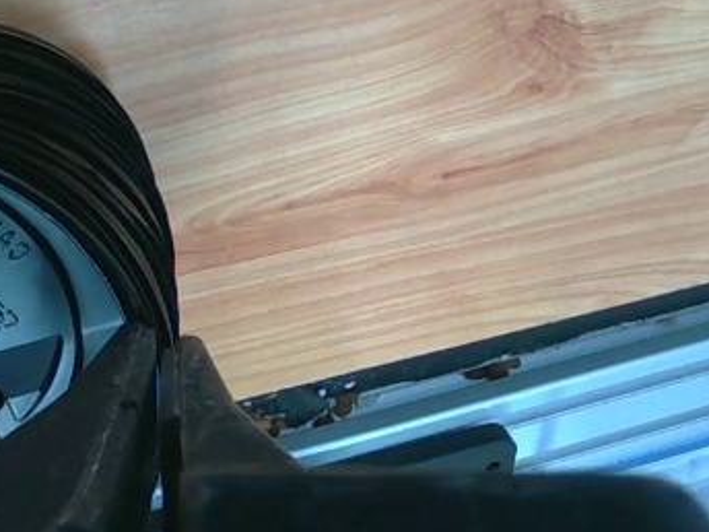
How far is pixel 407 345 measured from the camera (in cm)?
31.4

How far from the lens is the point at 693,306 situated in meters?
0.38

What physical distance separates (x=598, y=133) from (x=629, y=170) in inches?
0.89

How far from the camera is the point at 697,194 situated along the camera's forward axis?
0.33 metres

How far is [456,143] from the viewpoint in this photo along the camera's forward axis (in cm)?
27.0

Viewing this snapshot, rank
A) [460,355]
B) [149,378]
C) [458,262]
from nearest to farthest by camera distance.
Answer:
[149,378] → [458,262] → [460,355]

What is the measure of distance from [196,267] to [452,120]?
0.09 meters

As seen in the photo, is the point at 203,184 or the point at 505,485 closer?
the point at 505,485

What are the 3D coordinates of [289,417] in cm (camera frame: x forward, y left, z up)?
(33.8, 2.6, -5.7)

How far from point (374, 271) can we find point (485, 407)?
0.316 feet

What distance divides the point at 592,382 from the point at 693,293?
0.05m

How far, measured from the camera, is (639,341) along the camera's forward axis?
38.1 centimetres

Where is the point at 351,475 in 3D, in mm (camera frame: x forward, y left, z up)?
(37, 0, -8)

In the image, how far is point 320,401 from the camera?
33.7cm

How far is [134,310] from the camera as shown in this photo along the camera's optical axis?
154 millimetres

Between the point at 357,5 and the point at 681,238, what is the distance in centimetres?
16.5

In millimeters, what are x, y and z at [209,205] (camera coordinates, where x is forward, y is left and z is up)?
(247, 41, 17)

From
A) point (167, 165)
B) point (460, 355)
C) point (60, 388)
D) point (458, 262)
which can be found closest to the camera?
point (60, 388)

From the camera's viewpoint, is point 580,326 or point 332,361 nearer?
point 332,361

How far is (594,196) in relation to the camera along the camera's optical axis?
307 millimetres

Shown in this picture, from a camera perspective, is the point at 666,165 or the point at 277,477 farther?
the point at 666,165

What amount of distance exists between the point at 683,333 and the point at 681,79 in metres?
0.13

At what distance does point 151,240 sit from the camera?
0.17 meters
